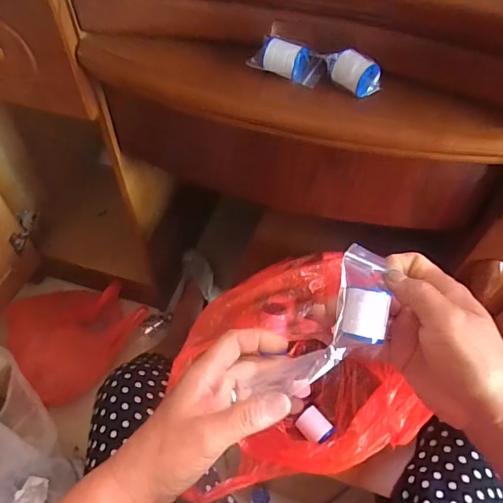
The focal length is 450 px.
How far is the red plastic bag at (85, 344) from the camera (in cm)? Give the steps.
Endpoints: (25, 377), (147, 307)
Actual size: about 29.9 cm
Size in pixels = sqrt((147 - 25)^2 + (377 - 307)^2) = 141 px
Depth = focal length * actual size / size in pixels = 450 * 29.9 / 141 = 95.4 cm
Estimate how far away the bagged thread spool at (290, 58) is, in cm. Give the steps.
Endpoints: (257, 50), (323, 74)
Actual size: about 6.7 cm
Size in pixels = sqrt((323 - 257)^2 + (74 - 50)^2) = 70 px
Depth = focal length * actual size / size in pixels = 450 * 6.7 / 70 = 43.1 cm
